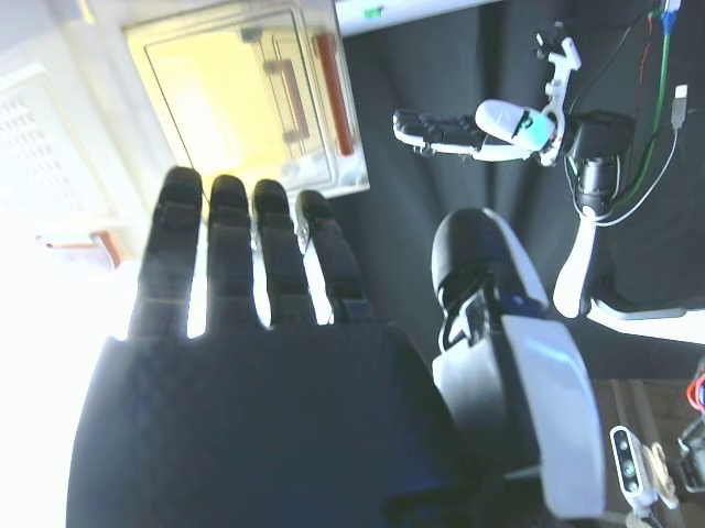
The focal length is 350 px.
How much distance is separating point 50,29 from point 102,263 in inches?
4.76

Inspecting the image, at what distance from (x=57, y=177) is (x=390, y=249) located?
68.6cm

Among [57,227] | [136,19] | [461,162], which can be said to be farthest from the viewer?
[461,162]

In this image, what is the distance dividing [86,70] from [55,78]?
0.055 ft

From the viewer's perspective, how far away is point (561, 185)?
0.72 metres

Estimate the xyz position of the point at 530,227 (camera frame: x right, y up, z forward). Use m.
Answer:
(0.390, 0.125, 0.770)

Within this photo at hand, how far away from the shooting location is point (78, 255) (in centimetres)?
20.2

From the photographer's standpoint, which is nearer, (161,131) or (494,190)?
(161,131)

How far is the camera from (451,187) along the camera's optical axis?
28.97 inches

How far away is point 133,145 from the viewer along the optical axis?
6.11 inches

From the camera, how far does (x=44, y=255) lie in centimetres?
20.9

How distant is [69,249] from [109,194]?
63 mm

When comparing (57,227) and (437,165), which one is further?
(437,165)

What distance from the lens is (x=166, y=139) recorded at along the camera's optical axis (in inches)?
6.58

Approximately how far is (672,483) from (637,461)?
0.04 m

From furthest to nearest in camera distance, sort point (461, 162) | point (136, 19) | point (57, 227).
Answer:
point (461, 162)
point (57, 227)
point (136, 19)

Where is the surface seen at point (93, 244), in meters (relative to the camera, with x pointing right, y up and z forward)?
(-0.149, 0.022, 0.194)

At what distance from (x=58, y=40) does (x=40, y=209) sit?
9.8 centimetres

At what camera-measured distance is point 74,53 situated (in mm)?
129

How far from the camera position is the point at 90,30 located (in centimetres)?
12.9

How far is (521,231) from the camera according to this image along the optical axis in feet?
2.54

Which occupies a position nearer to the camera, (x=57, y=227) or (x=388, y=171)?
(x=57, y=227)

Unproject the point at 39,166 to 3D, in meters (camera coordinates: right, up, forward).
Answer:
(-0.159, 0.059, 0.167)
